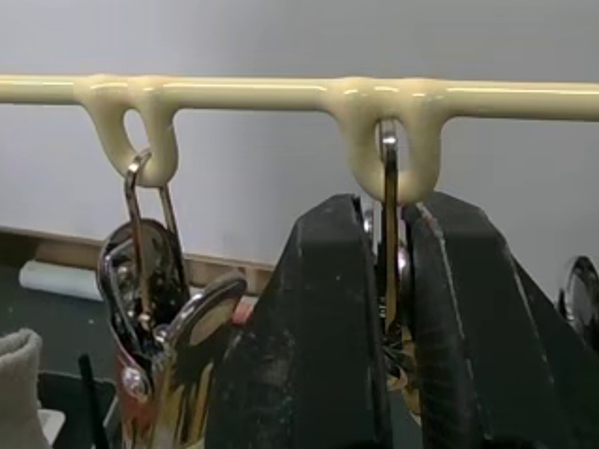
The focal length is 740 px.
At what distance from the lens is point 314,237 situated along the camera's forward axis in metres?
0.085

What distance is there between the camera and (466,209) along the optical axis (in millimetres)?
90

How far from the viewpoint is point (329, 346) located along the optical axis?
0.226ft

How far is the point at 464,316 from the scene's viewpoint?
7.2 centimetres

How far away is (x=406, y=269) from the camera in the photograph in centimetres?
9.2

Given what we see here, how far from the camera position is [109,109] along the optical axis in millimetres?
127

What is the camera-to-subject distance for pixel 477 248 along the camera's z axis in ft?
0.266

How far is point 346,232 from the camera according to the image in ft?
0.279

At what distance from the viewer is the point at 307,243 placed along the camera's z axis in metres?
0.083
